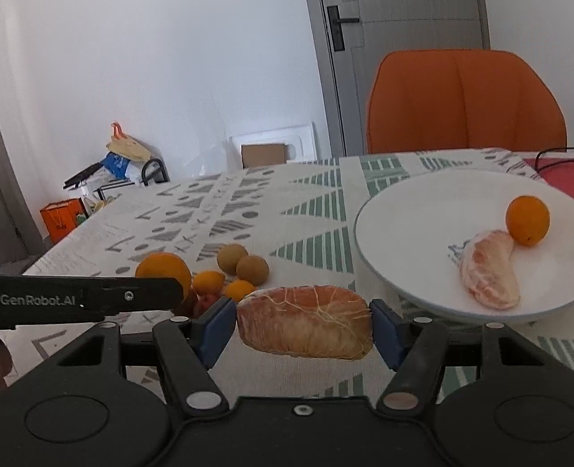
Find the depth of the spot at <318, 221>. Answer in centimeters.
~34.1 cm

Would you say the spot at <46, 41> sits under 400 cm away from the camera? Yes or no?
yes

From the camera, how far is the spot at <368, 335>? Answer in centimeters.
~11.8 cm

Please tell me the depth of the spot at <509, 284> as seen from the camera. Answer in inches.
~7.4 in

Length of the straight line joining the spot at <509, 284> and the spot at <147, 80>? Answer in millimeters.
~1966 mm

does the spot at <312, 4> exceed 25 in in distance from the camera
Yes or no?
yes

